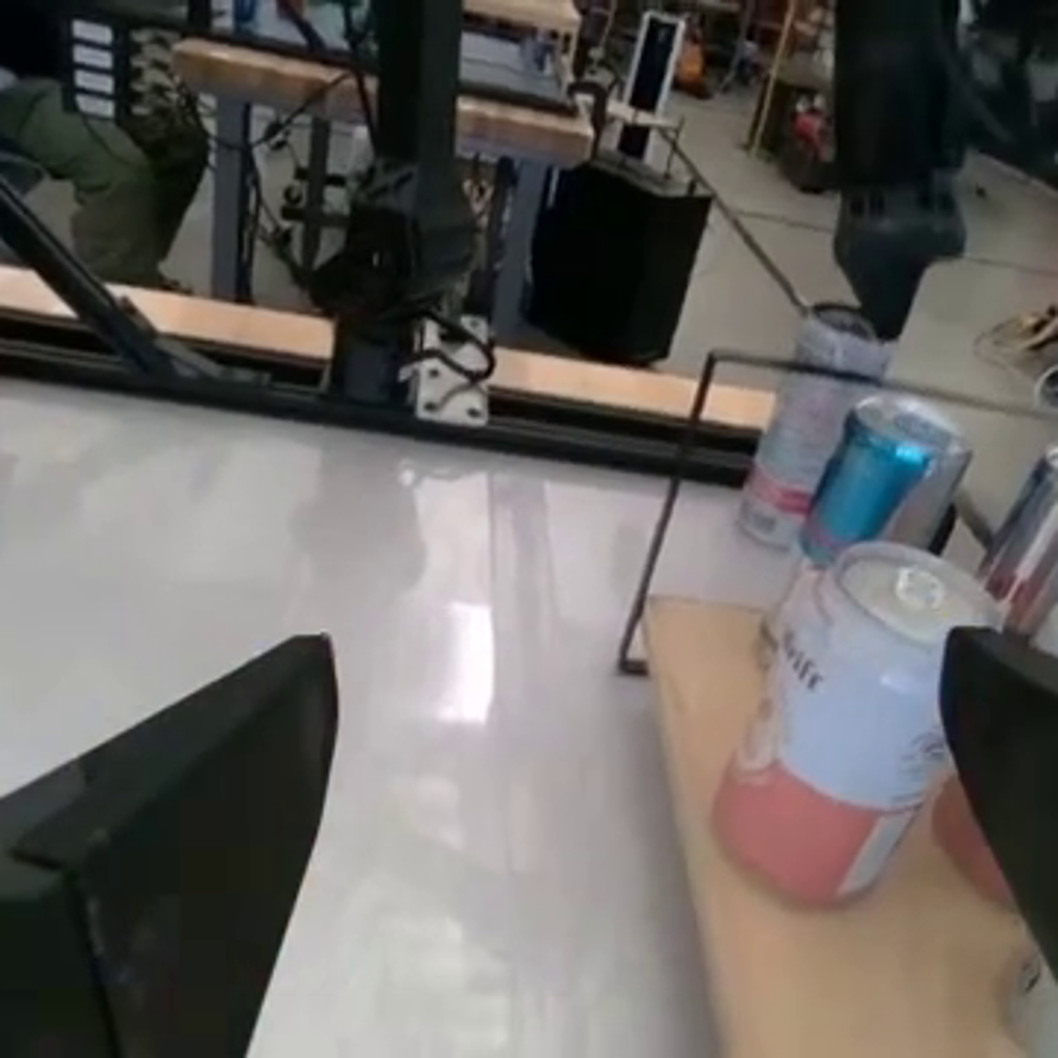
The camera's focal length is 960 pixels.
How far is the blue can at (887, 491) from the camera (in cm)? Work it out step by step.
Actual size: about 4.8 cm
Endpoints: (830, 467), (941, 514)
Apparent size = sqrt((941 - 830)^2 + (514 - 467)^2) = 121 px
Distance from the camera = focal length * actual size / apparent size = 960 * 4.8 / 121 = 38.1 cm
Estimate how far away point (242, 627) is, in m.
0.47
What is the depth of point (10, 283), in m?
0.68
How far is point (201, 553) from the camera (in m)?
0.51
